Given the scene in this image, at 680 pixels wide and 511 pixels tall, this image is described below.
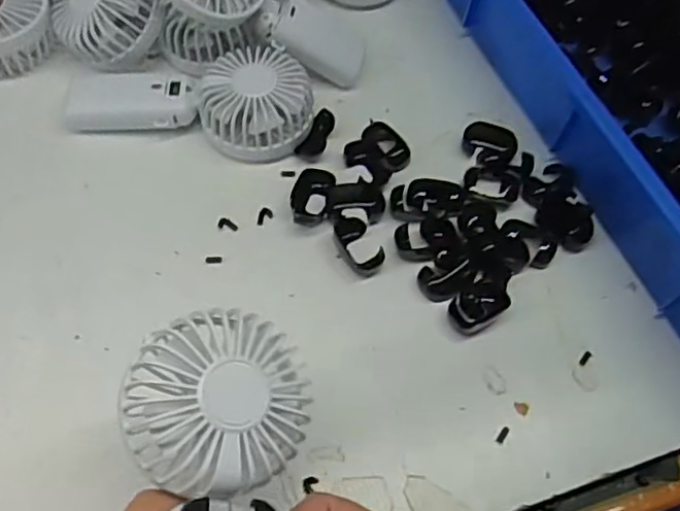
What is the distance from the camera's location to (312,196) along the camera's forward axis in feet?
1.635

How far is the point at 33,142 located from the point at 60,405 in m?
0.212

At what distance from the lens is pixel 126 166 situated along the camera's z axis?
500mm

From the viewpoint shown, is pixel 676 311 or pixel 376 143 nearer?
pixel 676 311

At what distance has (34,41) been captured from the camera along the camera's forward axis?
1.718 ft

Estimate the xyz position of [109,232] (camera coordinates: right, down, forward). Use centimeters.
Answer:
(-16.4, -1.6, 47.1)

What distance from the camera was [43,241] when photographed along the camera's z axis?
46.3 cm

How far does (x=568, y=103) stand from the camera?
491 millimetres

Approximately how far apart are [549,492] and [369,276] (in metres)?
0.181

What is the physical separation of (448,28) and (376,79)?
10.0cm

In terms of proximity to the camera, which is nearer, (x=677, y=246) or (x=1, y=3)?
(x=677, y=246)

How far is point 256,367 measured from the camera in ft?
0.994

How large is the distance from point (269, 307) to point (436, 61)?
0.956 ft

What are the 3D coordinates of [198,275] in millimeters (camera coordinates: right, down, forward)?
(-98, 14, 459)

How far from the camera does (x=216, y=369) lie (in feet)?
0.966

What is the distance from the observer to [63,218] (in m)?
0.473

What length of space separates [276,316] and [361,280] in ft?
0.214

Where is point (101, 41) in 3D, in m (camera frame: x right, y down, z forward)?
(-0.185, -0.166, 0.514)

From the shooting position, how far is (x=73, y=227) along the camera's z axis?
0.471 meters

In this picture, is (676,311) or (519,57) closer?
(676,311)

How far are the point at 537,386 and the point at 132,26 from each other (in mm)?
404

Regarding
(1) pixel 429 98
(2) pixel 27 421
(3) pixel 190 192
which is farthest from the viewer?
(1) pixel 429 98

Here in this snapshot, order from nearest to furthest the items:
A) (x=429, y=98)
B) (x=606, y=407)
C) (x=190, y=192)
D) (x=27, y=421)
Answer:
(x=27, y=421), (x=606, y=407), (x=190, y=192), (x=429, y=98)
